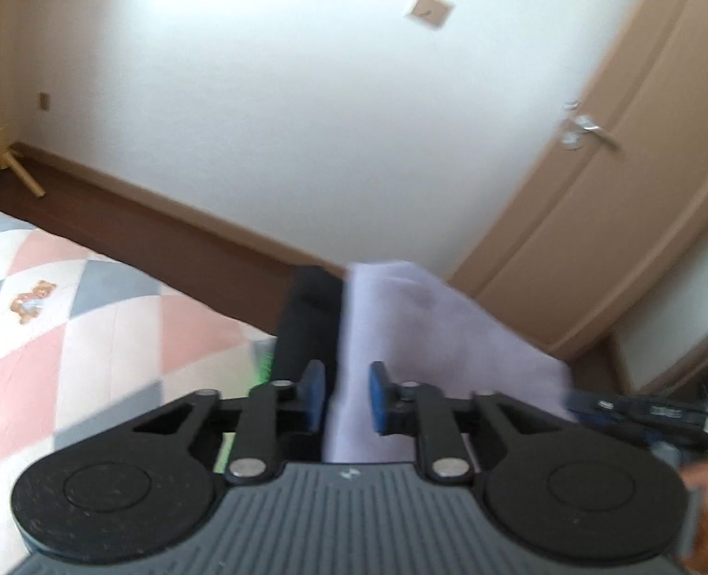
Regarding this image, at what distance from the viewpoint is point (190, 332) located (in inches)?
15.15

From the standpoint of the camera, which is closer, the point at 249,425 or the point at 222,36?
the point at 249,425

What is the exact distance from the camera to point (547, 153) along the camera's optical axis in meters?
0.788

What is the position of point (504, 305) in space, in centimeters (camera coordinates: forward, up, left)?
(118.8, -6.9, -55.4)

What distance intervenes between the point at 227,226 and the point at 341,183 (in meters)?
0.448

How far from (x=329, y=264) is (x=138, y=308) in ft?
2.910

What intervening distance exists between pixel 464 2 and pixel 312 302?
2.812 feet

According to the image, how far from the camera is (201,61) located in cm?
76.3

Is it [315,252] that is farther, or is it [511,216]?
[315,252]

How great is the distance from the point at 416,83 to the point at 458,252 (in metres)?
0.576

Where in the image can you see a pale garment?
(431, 332)

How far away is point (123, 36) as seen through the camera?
26.65 inches

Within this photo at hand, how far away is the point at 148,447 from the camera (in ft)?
0.199

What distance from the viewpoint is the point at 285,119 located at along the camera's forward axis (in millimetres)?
875

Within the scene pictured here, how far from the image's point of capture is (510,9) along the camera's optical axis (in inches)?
23.47

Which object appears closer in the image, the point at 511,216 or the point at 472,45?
the point at 472,45

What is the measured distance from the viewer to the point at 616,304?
1079 millimetres

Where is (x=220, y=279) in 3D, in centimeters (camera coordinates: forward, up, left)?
(109.4, 2.5, 44.4)

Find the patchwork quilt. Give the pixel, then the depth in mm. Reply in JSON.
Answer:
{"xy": [101, 323], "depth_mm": 325}
